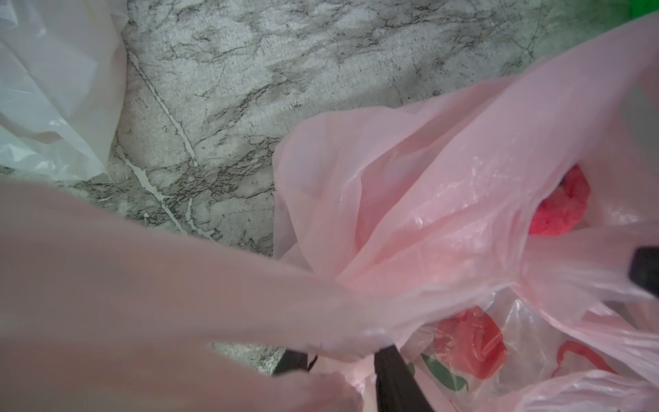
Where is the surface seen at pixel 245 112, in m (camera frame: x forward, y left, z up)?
(0.216, 0.086, 0.086)

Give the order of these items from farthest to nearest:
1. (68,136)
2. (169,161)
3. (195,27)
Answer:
(195,27)
(169,161)
(68,136)

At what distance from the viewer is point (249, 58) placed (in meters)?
0.226

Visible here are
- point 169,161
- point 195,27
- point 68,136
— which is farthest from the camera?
point 195,27

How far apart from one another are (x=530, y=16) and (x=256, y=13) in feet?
0.891

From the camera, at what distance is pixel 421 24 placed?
227 millimetres

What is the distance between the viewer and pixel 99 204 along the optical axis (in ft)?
0.672

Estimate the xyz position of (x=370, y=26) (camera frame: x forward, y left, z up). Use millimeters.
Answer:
(228, -33, 171)

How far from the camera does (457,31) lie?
0.225 meters

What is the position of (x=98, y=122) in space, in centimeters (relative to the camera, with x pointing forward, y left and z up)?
(17.3, 17.9, 6.2)

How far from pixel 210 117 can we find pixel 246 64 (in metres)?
0.060

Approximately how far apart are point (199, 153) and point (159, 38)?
12.6cm

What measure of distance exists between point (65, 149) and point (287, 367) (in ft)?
0.707

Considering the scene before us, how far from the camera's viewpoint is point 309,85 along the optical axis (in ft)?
0.718

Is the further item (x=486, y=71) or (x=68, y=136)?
(x=486, y=71)

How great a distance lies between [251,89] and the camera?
22.0cm

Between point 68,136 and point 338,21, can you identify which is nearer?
point 68,136

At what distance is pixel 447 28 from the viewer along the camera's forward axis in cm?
22.6

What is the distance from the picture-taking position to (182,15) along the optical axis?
0.235 m

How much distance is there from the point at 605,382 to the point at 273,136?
0.281m

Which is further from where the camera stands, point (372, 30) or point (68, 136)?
point (372, 30)

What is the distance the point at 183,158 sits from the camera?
0.210 m

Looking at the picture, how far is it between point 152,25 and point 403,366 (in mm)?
345
